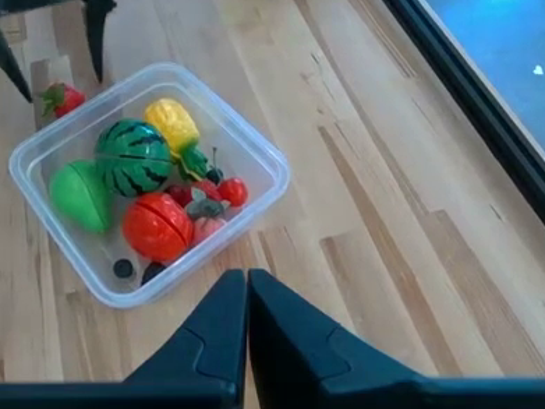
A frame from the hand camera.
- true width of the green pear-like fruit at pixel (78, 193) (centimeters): 4
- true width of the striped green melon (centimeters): 6
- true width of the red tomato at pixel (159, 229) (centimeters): 5
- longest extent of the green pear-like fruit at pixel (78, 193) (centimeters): 6
